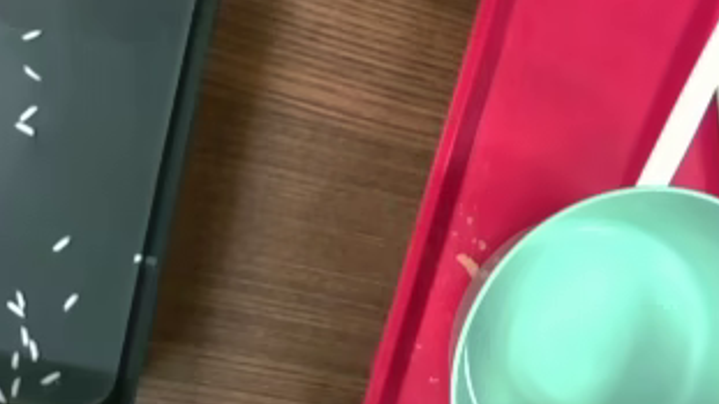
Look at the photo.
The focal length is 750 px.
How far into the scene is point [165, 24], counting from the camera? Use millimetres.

approx. 247 millimetres

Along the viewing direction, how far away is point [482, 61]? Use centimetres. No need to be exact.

approx. 26 centimetres

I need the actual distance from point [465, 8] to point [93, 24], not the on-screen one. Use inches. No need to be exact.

approx. 5 inches

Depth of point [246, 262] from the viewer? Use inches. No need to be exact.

approx. 10 inches

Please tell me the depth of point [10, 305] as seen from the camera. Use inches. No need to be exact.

approx. 9 inches

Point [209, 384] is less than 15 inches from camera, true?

yes

